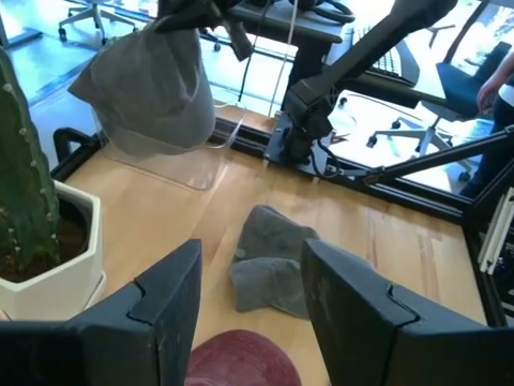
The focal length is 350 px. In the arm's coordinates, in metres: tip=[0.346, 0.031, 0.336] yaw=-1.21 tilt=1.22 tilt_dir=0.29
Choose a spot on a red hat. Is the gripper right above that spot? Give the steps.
Red hat: pixel (240, 359)
Where the gripper would land: below the picture
Offset right in the picture: about 0.063 m
Offset up in the picture: about 0.105 m
Picture right, in the arm's axes = (cos(yaw), sin(yaw)) = (cos(-1.21), sin(-1.21)) = (0.353, -0.936)
Picture up, in the arm's axes = (-sin(yaw), cos(yaw)) = (0.936, 0.353)
Move = offset right * picture right + offset up * picture up = 0.063 * (0.353, -0.936) + 0.105 * (0.936, 0.353) = (0.121, -0.022) m
Target = tip + move = (0.346, 0.031) + (0.121, -0.022) = (0.467, 0.009) m
Length of the move = sqrt(0.121^2 + (-0.022)^2) = 0.123 m
Lined up (within 0.02 m)? 0.123 >= 0.02, so no
